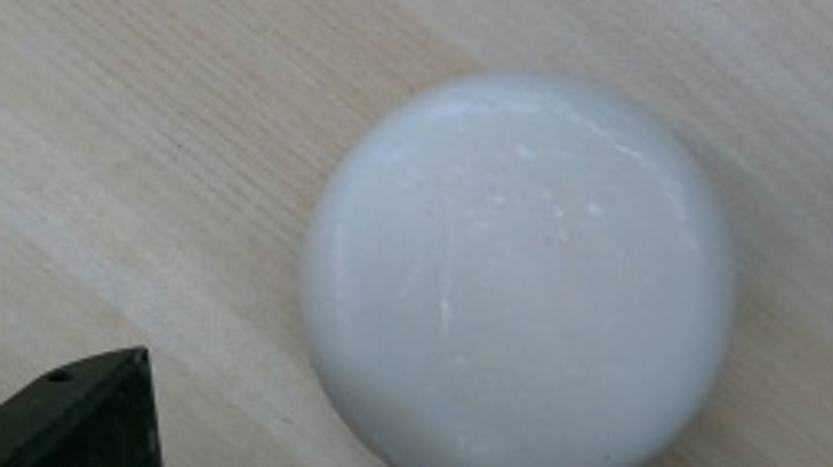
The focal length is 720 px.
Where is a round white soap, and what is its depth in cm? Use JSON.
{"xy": [518, 294], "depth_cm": 10.0}
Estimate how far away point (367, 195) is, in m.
0.102
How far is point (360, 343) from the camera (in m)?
0.103
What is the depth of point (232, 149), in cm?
14.0
